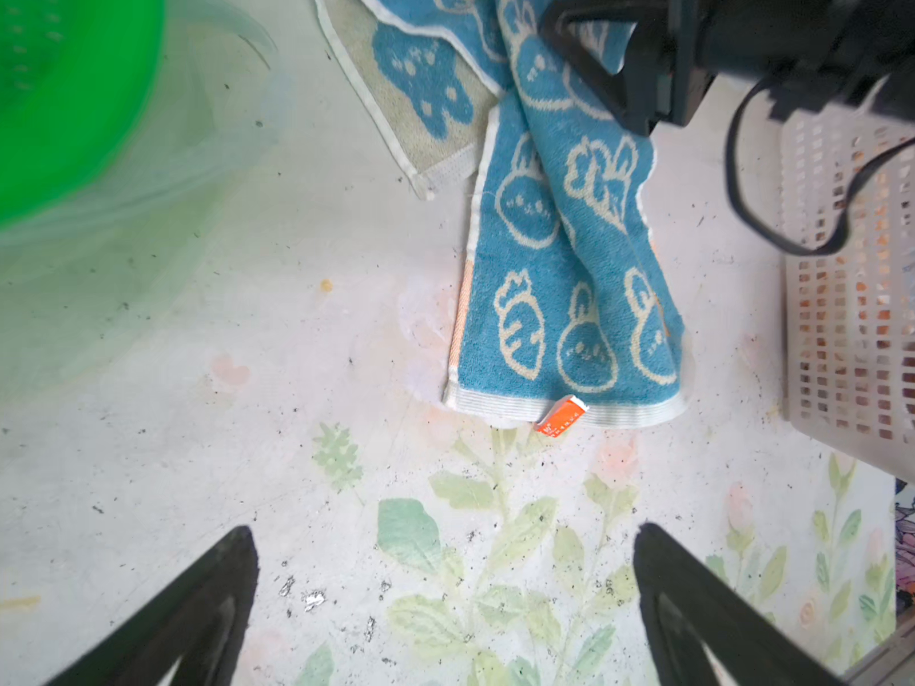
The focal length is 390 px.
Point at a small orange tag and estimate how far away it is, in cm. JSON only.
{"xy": [570, 408], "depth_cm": 23.8}
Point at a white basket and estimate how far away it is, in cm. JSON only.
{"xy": [867, 296], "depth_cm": 29.3}
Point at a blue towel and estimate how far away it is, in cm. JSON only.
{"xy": [570, 322], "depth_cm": 26.0}
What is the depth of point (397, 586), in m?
0.216
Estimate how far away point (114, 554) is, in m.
0.166
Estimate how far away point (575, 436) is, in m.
0.267
